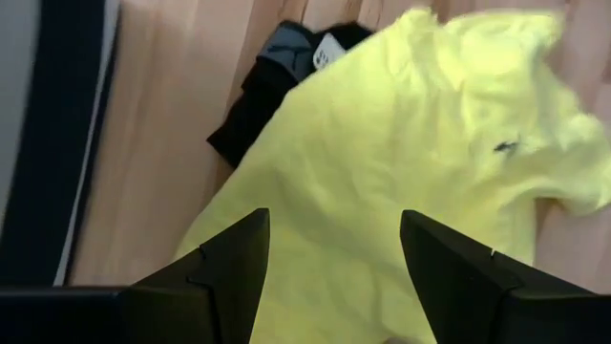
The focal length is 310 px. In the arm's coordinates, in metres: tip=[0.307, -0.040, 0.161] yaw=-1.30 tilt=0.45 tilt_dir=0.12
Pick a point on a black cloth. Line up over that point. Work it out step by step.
Black cloth: at (270, 80)
Going straight down, the gripper lands at: (313, 217)
Offset right in the picture ≈ -0.031 m
Offset up in the picture ≈ 0.103 m
Picture right, in the arm's axes = (cos(yaw), sin(yaw)) = (cos(-1.30), sin(-1.30)) = (0.267, -0.964)
Picture up, in the arm's axes = (-sin(yaw), cos(yaw)) = (0.964, 0.267)
Move = offset right × picture right + offset up × picture up = -0.031 × (0.267, -0.964) + 0.103 × (0.964, 0.267) = (0.091, 0.057) m
New position = tip + move = (0.307, -0.040) + (0.091, 0.057) = (0.398, 0.017) m
Length of the move = √(0.091² + 0.057²) = 0.107 m
Lined up already (within 0.02 m)? 0.107 ≥ 0.02, so no
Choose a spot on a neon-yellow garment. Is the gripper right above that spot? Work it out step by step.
Neon-yellow garment: at (435, 127)
Going straight down, the gripper lands at: (313, 217)
Offset right in the picture ≈ 0.082 m
Offset up in the picture ≈ 0.059 m
Picture right, in the arm's axes = (cos(yaw), sin(yaw)) = (cos(-1.30), sin(-1.30)) = (0.267, -0.964)
Picture up, in the arm's axes = (-sin(yaw), cos(yaw)) = (0.964, 0.267)
Move = offset right × picture right + offset up × picture up = 0.082 × (0.267, -0.964) + 0.059 × (0.964, 0.267) = (0.079, -0.063) m
New position = tip + move = (0.307, -0.040) + (0.079, -0.063) = (0.386, -0.103) m
Length of the move = √(0.079² + (-0.063)²) = 0.101 m
Lined up (within 0.02 m)? 0.101 ≥ 0.02, so no
